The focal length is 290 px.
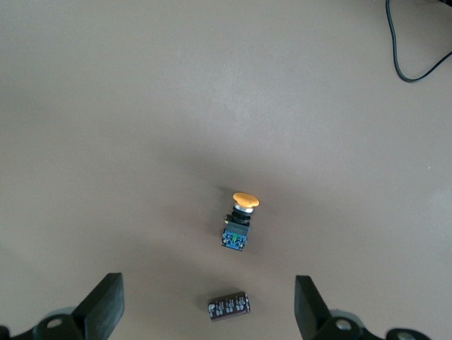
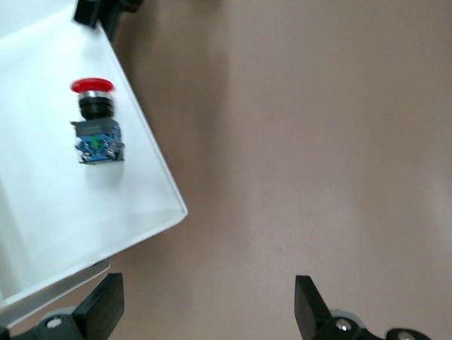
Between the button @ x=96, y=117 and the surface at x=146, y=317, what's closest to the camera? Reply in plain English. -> It's the button @ x=96, y=117.
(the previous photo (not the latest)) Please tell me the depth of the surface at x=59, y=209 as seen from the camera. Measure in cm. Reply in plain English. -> The depth is 46.9 centimetres.
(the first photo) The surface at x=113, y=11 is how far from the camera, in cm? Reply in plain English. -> 42.2 centimetres.
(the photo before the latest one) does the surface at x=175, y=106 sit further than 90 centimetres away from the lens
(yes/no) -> no
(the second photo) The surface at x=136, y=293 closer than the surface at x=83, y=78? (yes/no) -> no
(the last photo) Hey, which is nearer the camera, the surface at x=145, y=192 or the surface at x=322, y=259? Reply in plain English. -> The surface at x=145, y=192 is nearer.
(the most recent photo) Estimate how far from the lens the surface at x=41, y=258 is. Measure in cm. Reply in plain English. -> Roughly 29.3 centimetres from the viewpoint.
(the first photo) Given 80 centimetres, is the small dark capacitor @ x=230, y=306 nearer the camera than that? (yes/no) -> yes
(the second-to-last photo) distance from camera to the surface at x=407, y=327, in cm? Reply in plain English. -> The depth is 45.1 centimetres.
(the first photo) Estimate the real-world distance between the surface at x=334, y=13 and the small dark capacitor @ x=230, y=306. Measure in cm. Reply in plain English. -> 44.9 centimetres or so.
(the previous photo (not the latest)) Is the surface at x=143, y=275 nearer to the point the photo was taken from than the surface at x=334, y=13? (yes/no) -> no
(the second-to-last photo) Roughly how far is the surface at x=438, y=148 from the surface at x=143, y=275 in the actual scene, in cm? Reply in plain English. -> approx 48.8 centimetres
